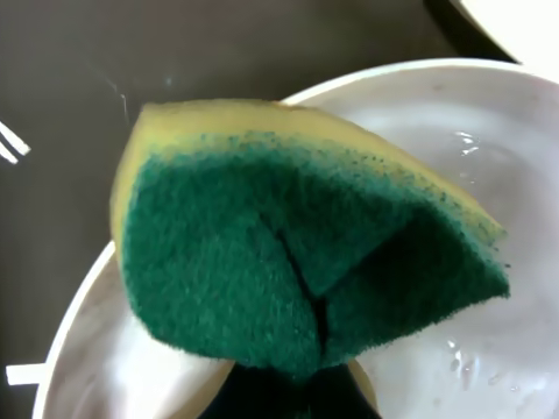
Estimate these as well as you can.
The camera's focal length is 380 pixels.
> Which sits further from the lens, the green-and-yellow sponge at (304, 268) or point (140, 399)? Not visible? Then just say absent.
That would be point (140, 399).
